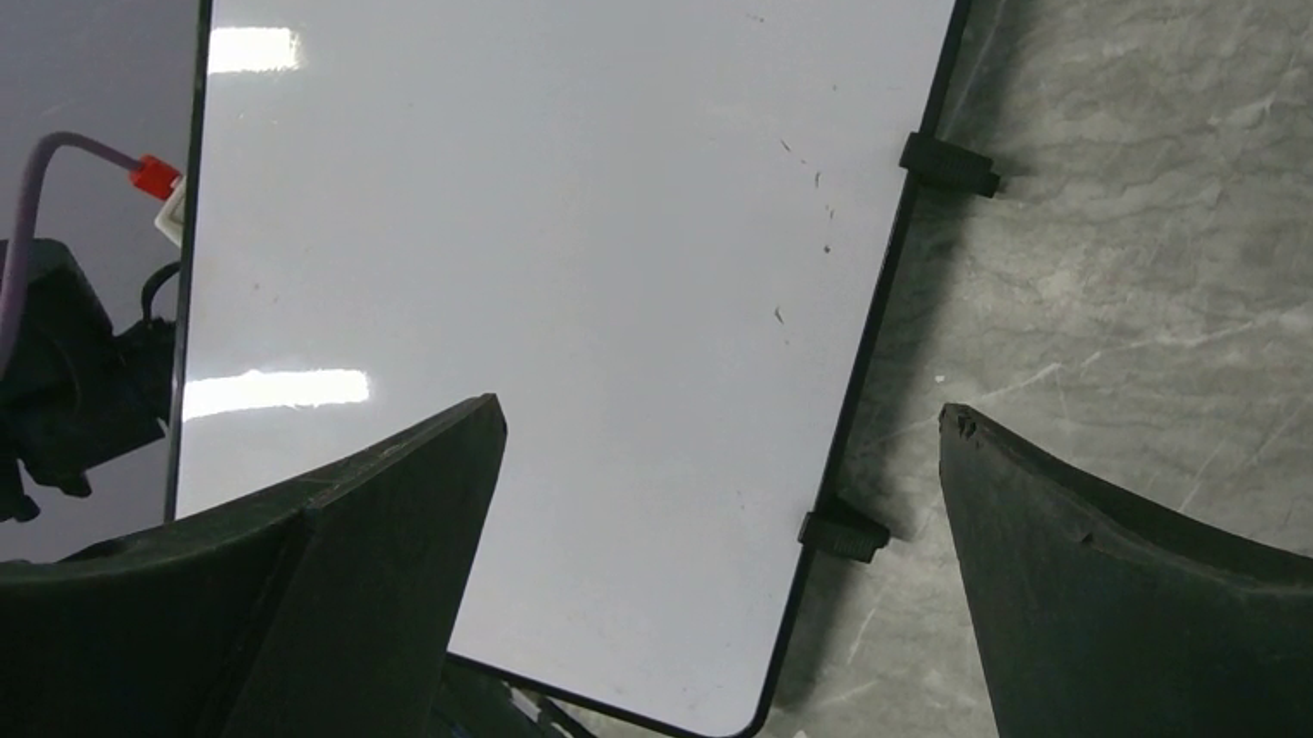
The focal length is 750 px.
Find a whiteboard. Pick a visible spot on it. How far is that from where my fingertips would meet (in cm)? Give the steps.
Where the fingertips would meet: pixel (715, 416), depth ≈ 14.9 cm
Whiteboard: pixel (560, 114), depth ≈ 28.9 cm
Forward = object depth - fingertip depth = 28.9 - 14.9 = 14.0 cm
Right of the fingertips ≈ -6.5 cm
Down from the fingertips ≈ -9.9 cm
Distance = sqrt(forward^2 + right^2 + down^2) = sqrt(14.0^2 + (-6.5)^2 + (-9.9)^2) = 18.3 cm
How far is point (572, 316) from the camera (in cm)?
30.4
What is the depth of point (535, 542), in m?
0.327
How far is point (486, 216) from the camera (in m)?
0.302
